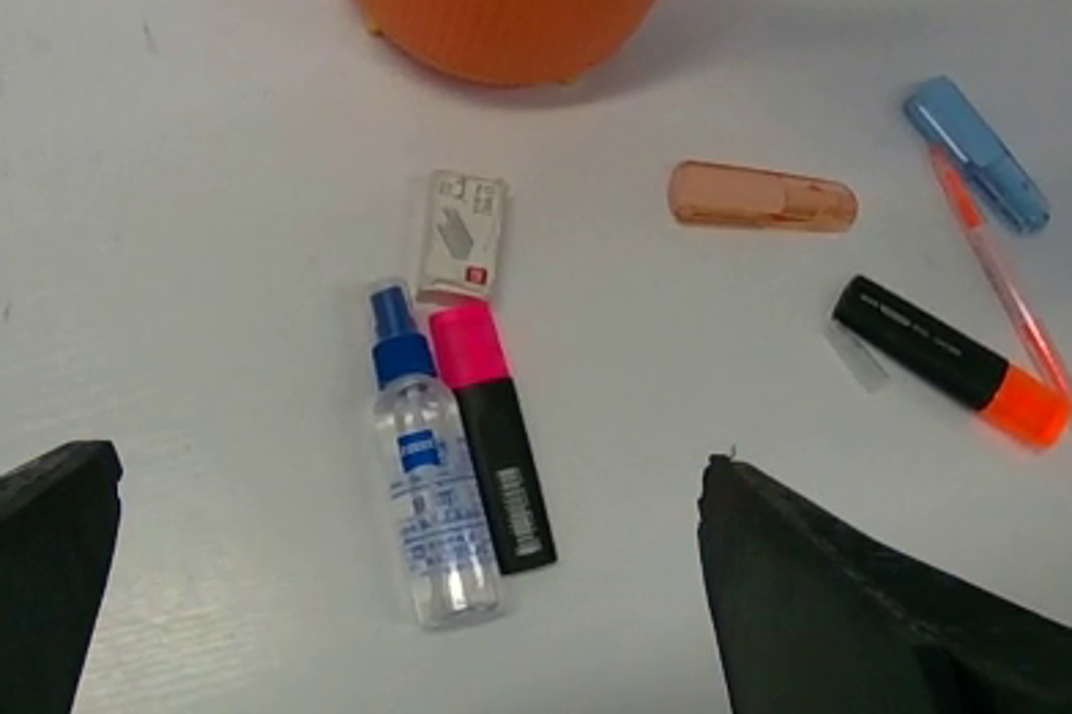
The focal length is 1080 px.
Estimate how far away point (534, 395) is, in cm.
43.1
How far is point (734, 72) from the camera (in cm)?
49.6
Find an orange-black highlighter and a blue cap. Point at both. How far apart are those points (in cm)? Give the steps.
Orange-black highlighter: pixel (928, 346), depth ≈ 44.9 cm
Blue cap: pixel (942, 110), depth ≈ 49.2 cm
Gap across the image ≈ 11.2 cm
Depth gap = 49.2 - 44.9 = 4.3 cm
Straight-line distance = √(gap across the image² + depth gap²) = √(11.2² + 4.3²) = 12.0 cm
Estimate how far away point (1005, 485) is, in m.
0.45
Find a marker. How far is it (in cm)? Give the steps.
Position in the image: (466, 337)
Opposite edges: (456, 308), (534, 568)
Span in the image = √((534 - 456)² + (568 - 308)²) = 271 px
True span ≈ 10.4 cm
Depth = focal length · true span / span in the image = 1080 · 10.4 / 271 = 41.4 cm
